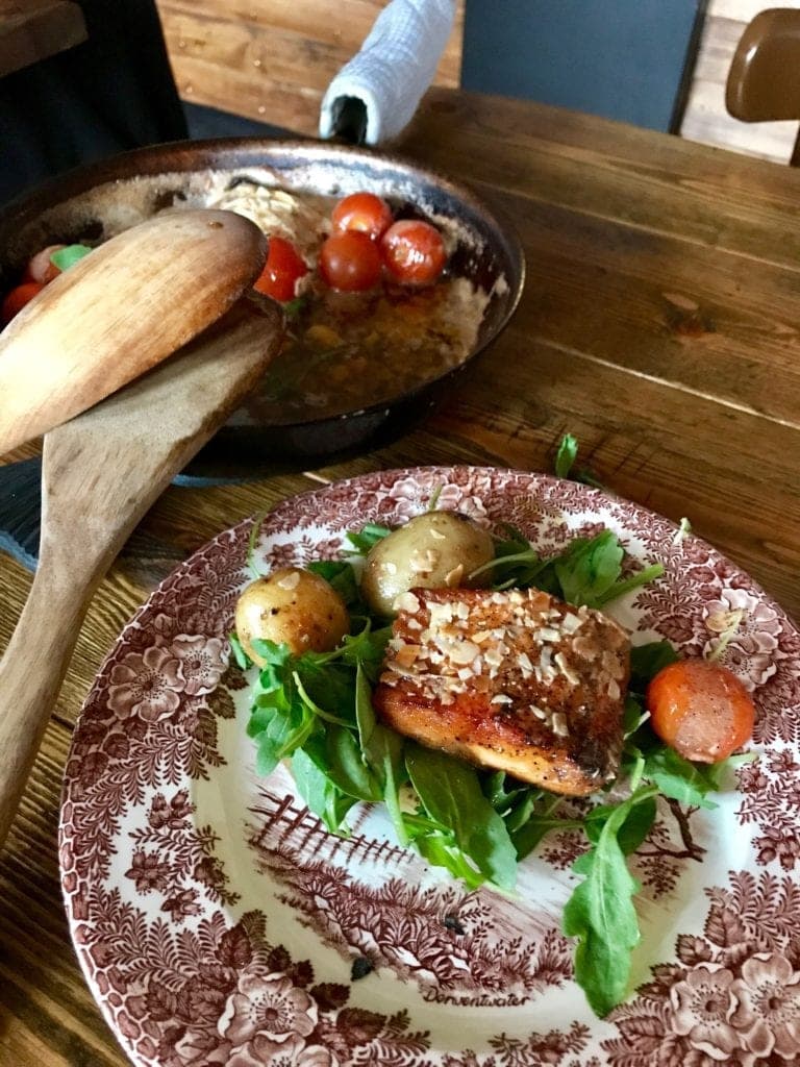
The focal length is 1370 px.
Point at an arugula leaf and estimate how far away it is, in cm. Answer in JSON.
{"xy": [605, 913], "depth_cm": 39.7}
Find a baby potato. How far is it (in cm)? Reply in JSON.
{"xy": [425, 559], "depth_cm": 46.7}
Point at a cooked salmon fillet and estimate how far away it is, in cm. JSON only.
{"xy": [509, 683], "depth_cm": 43.6}
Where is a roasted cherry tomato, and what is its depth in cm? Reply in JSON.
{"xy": [700, 710], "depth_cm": 42.9}
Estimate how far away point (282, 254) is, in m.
0.67
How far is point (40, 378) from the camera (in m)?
0.46
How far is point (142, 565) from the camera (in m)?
0.54
